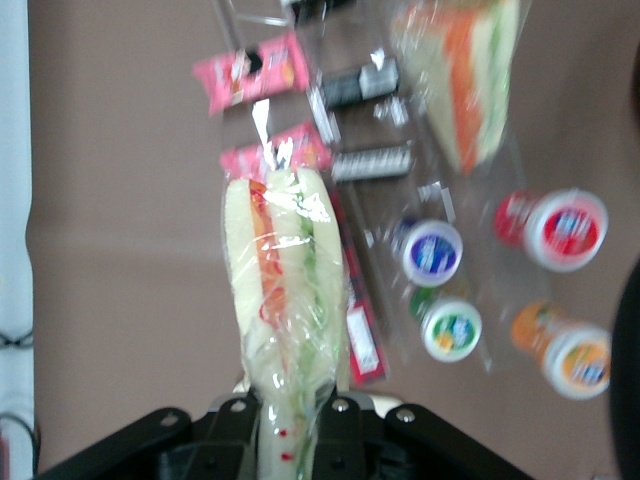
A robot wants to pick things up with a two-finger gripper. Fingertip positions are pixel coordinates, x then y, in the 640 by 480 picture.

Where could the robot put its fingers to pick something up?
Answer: [[366, 140], [369, 191]]

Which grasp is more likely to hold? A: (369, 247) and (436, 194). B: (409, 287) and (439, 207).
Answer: B

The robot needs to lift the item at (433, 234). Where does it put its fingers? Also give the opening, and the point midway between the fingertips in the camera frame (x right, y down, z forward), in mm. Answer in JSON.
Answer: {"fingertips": [[398, 279], [450, 215]], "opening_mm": 83, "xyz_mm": [101, 8, 390]}

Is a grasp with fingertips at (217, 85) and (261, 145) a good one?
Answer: No

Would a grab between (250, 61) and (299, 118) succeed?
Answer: No

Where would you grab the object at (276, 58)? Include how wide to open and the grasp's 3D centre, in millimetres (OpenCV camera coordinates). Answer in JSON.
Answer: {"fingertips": [[240, 46], [261, 113]], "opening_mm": 80, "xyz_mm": [-87, -191, 458]}

